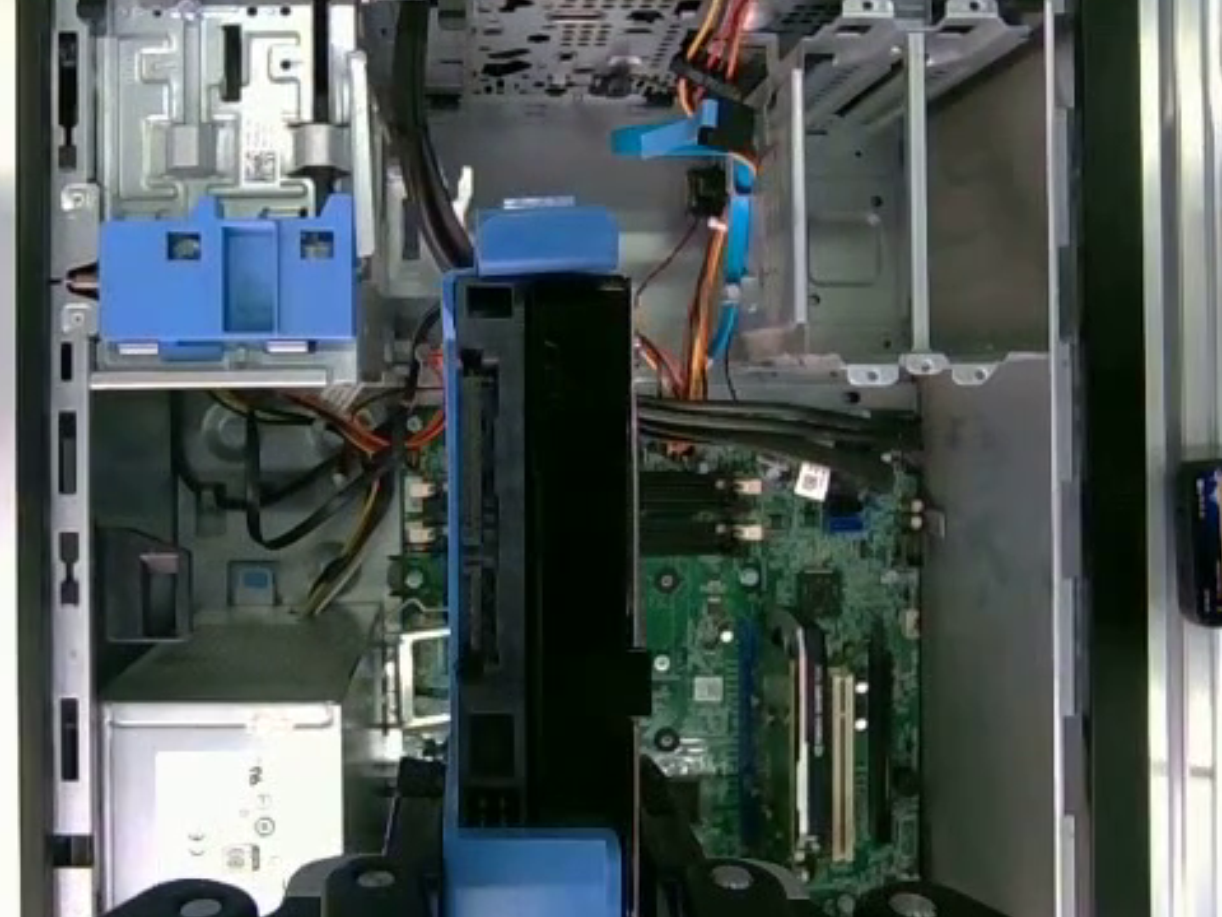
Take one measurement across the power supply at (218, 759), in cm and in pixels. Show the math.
Physical size ≈ 7.9 cm
Endpoints: (101, 752), (342, 767)
Size in pixels = √((342 − 101)² + (767 − 752)²) = 241 px
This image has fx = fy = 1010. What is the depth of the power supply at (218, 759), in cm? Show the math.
Distance = focal length × physical size / size in pixels = 1010 × 7.9 / 241 = 33.1 cm
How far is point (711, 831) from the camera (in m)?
0.47
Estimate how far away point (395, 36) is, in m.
0.35
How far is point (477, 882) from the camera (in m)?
0.12
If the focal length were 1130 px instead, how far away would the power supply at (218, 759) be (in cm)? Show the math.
Distance = focal length × physical size / size in pixels = 1130 × 7.9 / 241 = 37.0 cm
